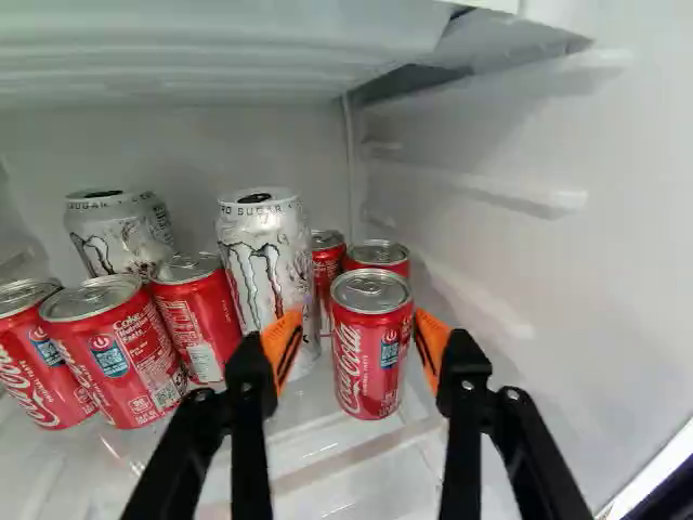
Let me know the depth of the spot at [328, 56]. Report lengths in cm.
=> Approx. 12.5 cm
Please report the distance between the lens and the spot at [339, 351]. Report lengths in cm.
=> Approx. 17.5 cm
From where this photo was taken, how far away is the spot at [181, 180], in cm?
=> Approx. 31.5 cm
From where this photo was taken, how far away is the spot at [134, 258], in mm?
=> Approx. 197 mm
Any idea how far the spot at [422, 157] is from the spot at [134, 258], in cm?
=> Approx. 25.4 cm
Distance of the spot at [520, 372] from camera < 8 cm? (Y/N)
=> N
